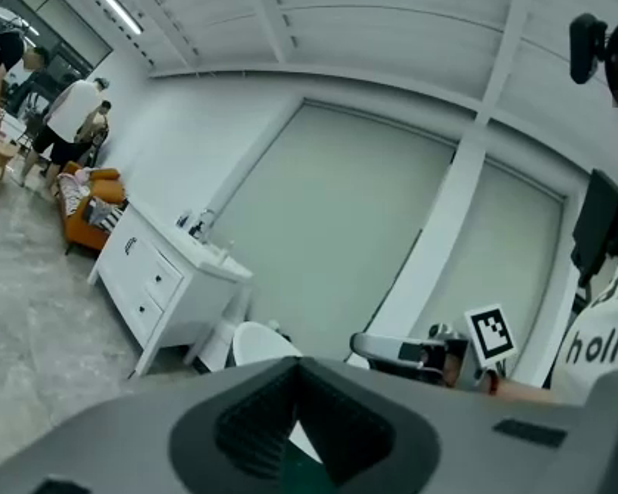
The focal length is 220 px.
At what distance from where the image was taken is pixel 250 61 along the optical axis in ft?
7.16

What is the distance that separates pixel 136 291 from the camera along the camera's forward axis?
1.12 meters

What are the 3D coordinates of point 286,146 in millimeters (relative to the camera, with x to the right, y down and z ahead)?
(-205, -955, 1995)

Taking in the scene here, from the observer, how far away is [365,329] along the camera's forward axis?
55.02 inches

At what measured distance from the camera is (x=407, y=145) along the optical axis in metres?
1.70

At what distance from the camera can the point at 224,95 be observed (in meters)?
2.33

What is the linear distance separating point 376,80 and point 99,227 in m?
2.71

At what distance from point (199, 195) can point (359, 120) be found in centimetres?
162.9

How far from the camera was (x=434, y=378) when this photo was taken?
211 mm

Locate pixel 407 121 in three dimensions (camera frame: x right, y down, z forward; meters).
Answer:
(0.872, -1.100, 1.720)

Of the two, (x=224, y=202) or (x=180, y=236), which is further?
(x=224, y=202)

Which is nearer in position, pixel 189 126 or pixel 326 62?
pixel 326 62

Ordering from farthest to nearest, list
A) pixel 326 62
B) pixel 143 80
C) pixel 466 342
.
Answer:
pixel 143 80 → pixel 326 62 → pixel 466 342

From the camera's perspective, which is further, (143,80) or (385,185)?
(143,80)

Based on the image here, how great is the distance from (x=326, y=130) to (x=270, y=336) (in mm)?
1815

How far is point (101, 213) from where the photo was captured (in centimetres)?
144.9

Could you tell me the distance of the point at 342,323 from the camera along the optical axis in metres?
1.44

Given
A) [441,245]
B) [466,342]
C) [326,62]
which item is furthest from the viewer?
[326,62]

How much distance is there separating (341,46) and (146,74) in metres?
4.17

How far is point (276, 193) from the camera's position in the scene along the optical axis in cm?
186.1

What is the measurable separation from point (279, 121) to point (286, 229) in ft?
3.75

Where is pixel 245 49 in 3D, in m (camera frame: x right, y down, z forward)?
(-0.757, -2.448, 2.143)

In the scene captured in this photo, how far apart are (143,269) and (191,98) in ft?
8.98
